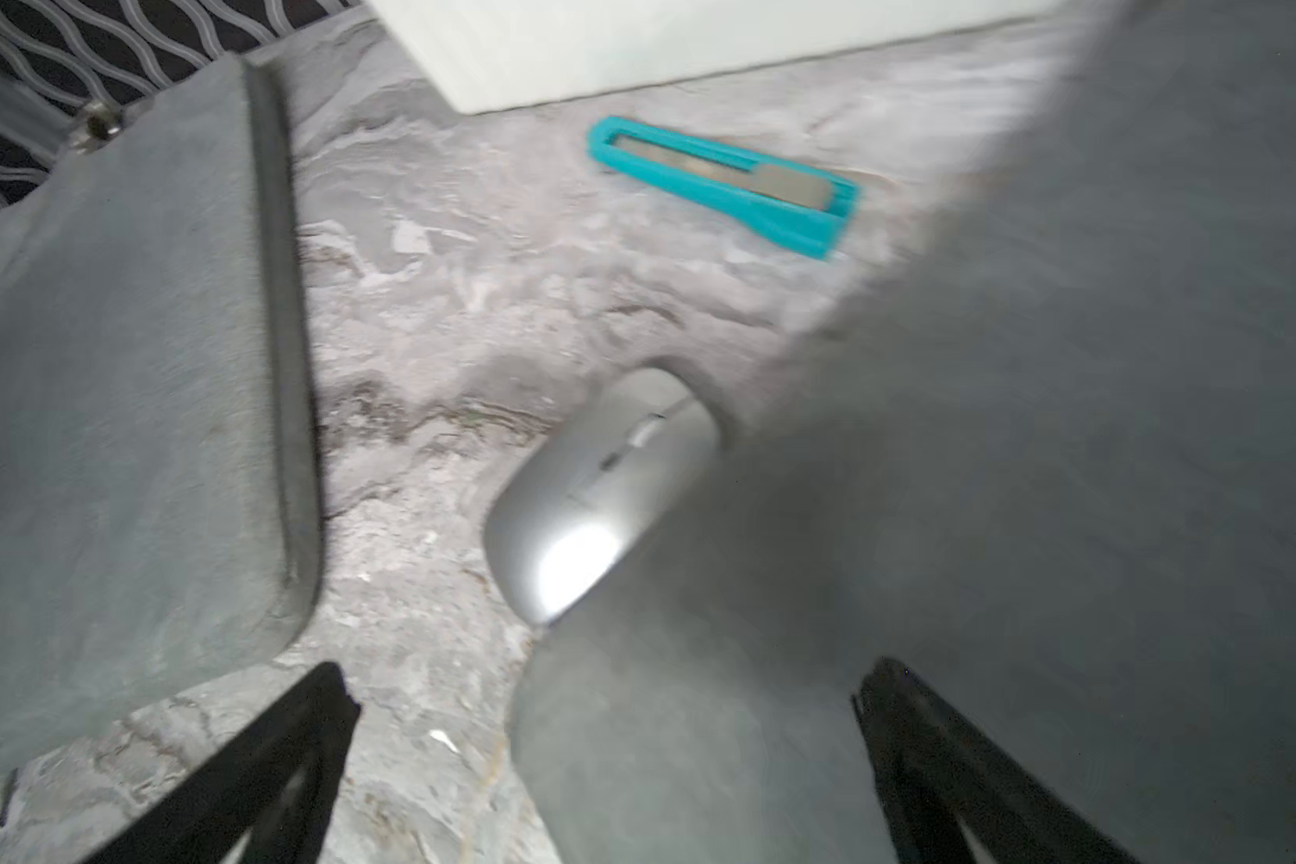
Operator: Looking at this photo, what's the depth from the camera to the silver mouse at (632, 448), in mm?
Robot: 201 mm.
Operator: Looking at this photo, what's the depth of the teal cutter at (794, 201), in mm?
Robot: 218 mm.
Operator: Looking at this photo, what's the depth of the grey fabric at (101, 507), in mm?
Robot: 290 mm.
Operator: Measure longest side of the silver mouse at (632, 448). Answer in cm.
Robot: 10.5 cm.
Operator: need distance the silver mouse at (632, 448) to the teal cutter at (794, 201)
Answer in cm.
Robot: 11.7 cm.
